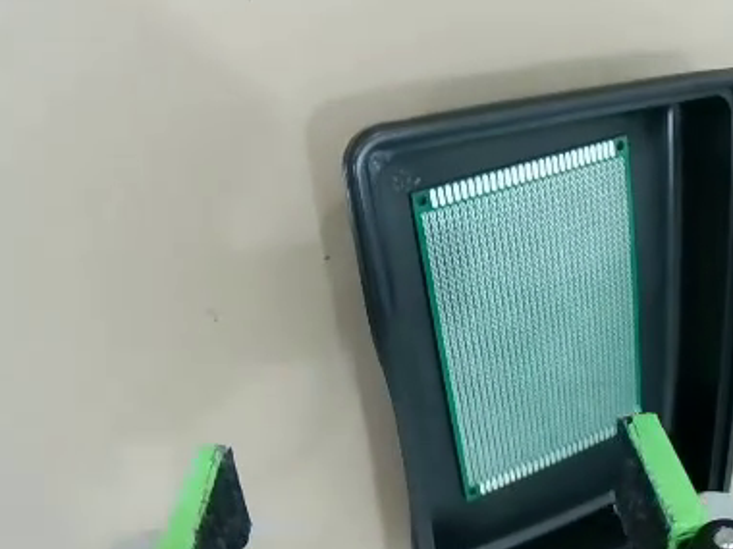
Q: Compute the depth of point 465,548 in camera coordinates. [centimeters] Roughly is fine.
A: Close to 25 centimeters.
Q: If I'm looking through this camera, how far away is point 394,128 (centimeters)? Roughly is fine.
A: Maybe 16 centimeters.
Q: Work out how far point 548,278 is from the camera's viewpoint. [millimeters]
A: The camera is 226 millimeters from point 548,278.
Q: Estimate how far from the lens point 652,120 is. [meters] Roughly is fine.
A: Approximately 0.22 meters.
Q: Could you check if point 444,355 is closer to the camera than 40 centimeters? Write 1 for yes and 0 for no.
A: 1
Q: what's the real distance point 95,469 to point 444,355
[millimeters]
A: ~116 millimeters
